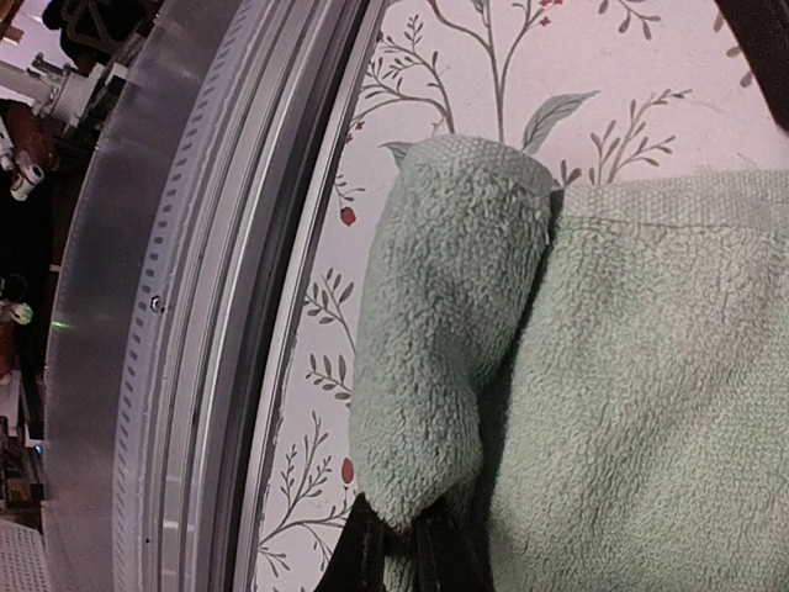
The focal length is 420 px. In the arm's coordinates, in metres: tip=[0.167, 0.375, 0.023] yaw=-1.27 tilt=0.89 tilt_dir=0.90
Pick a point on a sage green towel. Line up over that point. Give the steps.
Sage green towel: pixel (573, 370)
Where the gripper would land: (439, 493)
Offset right in the image ≈ 0.043 m
Offset up in the image ≈ 0.031 m
Image right, in the arm's axes = (cos(yaw), sin(yaw)) = (cos(-1.27), sin(-1.27)) = (0.296, -0.955)
Image up, in the arm's axes = (-sin(yaw), cos(yaw)) = (0.955, 0.296)
Move = offset right × image right + offset up × image up = 0.043 × (0.296, -0.955) + 0.031 × (0.955, 0.296) = (0.042, -0.032) m
New position = tip + move = (0.167, 0.375) + (0.042, -0.032) = (0.209, 0.343) m
Distance to move = √(0.042² + (-0.032)²) = 0.053 m
Lined up already (within 0.02 m)? 0.053 ≥ 0.02, so no
